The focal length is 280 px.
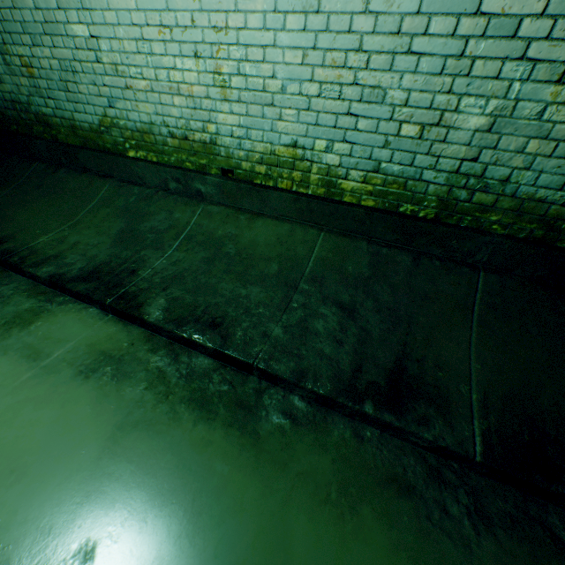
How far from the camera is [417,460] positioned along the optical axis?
1491 mm

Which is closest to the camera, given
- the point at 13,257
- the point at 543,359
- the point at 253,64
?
the point at 543,359

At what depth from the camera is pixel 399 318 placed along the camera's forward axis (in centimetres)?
204

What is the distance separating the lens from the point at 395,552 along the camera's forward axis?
3.92 feet

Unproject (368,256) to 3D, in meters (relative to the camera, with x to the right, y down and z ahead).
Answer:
(0.71, -0.21, 2.32)

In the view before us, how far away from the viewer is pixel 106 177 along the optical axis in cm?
326

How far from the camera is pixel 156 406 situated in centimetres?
164

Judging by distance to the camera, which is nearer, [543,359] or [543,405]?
[543,405]

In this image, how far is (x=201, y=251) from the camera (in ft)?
8.43

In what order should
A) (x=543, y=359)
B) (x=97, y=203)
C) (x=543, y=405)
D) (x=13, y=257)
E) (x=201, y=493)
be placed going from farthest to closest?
(x=97, y=203) → (x=13, y=257) → (x=543, y=359) → (x=543, y=405) → (x=201, y=493)

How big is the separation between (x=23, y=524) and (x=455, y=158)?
10.2ft

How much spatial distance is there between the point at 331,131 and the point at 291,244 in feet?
3.09

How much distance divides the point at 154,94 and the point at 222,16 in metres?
0.96

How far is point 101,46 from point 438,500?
4.22m

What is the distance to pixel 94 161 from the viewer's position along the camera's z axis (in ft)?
10.9

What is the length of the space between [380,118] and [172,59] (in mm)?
1840

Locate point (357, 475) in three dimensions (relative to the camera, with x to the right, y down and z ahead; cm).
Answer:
(37, 97, 142)

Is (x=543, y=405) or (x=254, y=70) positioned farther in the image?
(x=254, y=70)

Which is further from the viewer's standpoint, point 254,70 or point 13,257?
point 13,257

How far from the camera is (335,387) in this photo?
1.67 m

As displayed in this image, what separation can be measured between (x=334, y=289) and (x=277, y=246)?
0.64m

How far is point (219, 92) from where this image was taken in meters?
2.40

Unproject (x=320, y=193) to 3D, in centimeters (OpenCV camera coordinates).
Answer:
(34, -79, 252)
